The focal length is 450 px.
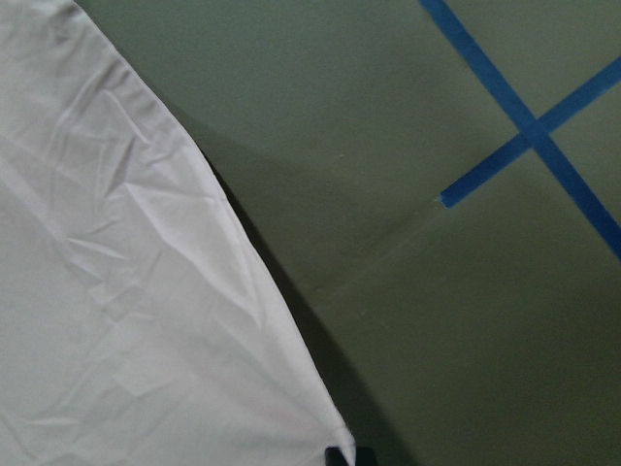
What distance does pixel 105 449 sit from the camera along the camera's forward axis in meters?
0.282

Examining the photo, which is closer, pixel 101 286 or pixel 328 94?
pixel 328 94

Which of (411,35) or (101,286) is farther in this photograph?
(101,286)

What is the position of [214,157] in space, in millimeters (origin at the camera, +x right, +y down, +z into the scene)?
(-57, -44, 265)

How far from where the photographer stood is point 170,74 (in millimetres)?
264

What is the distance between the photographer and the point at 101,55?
27.0cm

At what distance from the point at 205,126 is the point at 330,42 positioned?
8.6 centimetres

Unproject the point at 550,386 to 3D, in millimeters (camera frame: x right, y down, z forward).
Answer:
(132, 86, 248)

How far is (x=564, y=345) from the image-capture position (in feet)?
0.801

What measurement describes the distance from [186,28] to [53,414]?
26.1 cm

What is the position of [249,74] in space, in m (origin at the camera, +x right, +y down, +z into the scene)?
(-0.035, -0.090, 0.257)

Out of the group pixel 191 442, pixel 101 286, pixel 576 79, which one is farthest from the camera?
pixel 101 286

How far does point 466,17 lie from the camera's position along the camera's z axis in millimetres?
234

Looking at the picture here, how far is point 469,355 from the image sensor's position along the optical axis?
0.252m

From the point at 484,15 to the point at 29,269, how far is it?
311 millimetres

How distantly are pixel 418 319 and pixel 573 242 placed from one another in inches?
3.62

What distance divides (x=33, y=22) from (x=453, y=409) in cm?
34.3

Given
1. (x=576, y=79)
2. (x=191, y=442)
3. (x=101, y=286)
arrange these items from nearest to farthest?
(x=576, y=79)
(x=191, y=442)
(x=101, y=286)

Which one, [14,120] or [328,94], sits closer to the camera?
[328,94]

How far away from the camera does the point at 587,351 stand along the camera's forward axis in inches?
9.57

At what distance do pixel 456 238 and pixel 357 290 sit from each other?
6.3cm

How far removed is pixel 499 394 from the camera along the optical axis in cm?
25.2

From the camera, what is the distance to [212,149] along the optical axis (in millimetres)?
265
